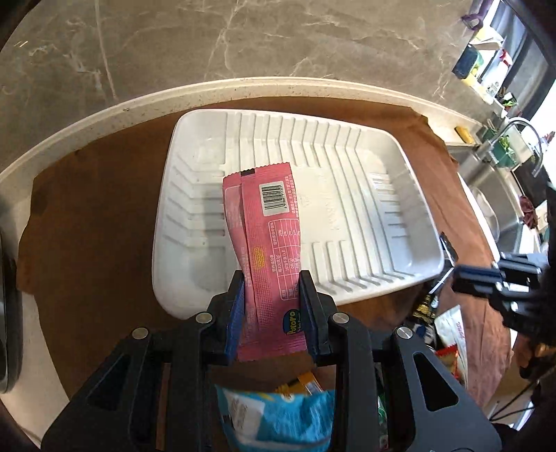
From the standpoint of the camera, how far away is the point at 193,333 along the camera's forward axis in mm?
67

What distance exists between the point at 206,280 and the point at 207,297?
0.055ft

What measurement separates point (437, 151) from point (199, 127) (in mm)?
436

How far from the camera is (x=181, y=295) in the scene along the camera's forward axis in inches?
5.15

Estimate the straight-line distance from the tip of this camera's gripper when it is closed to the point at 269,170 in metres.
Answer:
0.07

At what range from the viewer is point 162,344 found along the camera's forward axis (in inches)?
2.50

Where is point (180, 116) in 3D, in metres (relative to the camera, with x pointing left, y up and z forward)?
(0.100, 0.117, 0.199)

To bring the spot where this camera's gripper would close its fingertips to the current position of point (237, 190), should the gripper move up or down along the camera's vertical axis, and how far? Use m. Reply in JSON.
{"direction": "up", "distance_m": 0.056}

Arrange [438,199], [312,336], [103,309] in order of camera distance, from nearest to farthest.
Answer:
[312,336] → [103,309] → [438,199]

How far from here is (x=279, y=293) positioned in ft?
0.34

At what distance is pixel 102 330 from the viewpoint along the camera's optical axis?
11.6 centimetres

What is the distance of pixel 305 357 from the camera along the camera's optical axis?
14.5 centimetres

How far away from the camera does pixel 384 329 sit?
0.536 feet

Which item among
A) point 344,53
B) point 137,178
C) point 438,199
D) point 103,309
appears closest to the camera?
point 103,309

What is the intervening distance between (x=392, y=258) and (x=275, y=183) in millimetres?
153

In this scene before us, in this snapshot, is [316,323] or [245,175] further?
[245,175]

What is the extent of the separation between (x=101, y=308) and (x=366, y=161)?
32.8 centimetres

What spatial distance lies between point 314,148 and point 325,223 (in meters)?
0.10

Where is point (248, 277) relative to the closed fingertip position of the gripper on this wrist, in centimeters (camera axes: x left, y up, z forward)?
(1.2, 0.7, -2.2)

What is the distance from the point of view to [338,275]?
180mm

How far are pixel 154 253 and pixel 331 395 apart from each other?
157mm

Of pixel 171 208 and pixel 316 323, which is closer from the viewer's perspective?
pixel 316 323

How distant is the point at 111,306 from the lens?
12.8cm

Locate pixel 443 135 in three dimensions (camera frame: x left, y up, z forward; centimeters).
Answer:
(-47.0, 24.1, 41.2)

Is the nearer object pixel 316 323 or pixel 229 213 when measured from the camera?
pixel 316 323

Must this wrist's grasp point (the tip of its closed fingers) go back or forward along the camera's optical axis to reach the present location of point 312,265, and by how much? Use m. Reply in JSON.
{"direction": "forward", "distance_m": 0.049}

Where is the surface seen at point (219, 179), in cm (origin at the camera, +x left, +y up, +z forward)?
(5.0, 4.2, 19.9)
